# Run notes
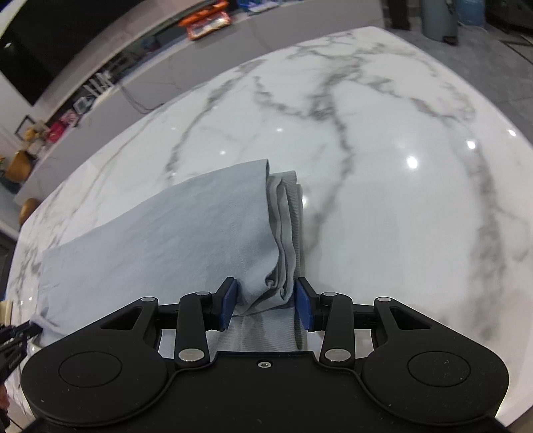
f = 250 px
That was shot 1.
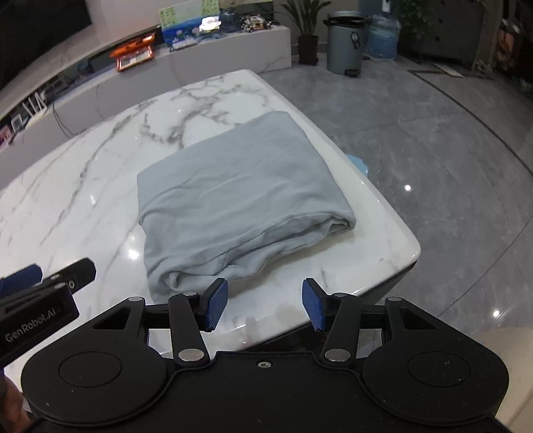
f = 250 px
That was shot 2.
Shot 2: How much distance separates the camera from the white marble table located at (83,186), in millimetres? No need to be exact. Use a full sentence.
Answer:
The distance between the lens and the white marble table located at (83,186) is 369 mm.
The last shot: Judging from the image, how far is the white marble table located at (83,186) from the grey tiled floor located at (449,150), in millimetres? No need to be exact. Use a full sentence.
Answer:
The real-world distance between the white marble table located at (83,186) and the grey tiled floor located at (449,150) is approximately 1427 mm.
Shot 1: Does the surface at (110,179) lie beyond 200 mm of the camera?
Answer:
yep
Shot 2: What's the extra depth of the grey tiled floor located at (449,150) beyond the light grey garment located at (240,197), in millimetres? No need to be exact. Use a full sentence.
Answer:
The depth gap between the light grey garment located at (240,197) and the farther grey tiled floor located at (449,150) is 699 mm.
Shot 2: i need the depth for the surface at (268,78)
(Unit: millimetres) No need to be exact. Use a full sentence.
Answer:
From the lens, the surface at (268,78) is about 1435 mm away.
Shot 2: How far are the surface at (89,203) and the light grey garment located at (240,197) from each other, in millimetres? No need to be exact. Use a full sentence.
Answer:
A straight line from the surface at (89,203) to the light grey garment located at (240,197) would be 281 mm long.
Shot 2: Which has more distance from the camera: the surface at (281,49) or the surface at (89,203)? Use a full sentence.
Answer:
In terms of distance to the camera, between the surface at (89,203) and the surface at (281,49) the larger belongs to the surface at (281,49).
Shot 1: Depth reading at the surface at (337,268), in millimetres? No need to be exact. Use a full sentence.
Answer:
Seen from the camera, the surface at (337,268) lies at a depth of 174 mm.
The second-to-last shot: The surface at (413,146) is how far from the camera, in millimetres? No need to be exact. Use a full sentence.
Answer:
From the lens, the surface at (413,146) is about 198 mm away.
